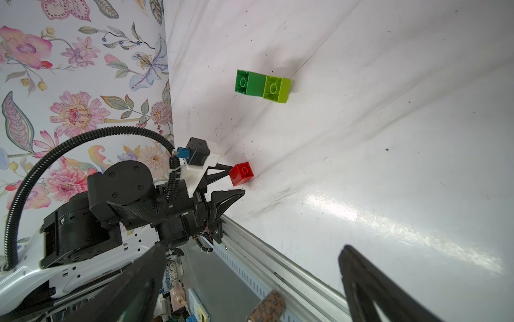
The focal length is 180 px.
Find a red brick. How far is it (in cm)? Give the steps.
Pixel: (241, 173)
Endpoints: (230, 178), (251, 169)
Span in the image = √((251 − 230)² + (178 − 169)²) = 23 px
True span ≈ 4.9 cm
Depth = focal length × true span ÷ span in the image = 180 × 4.9 ÷ 23 = 38.3 cm
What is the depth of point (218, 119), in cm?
45.8
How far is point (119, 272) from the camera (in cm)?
47.0
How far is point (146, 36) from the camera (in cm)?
68.1
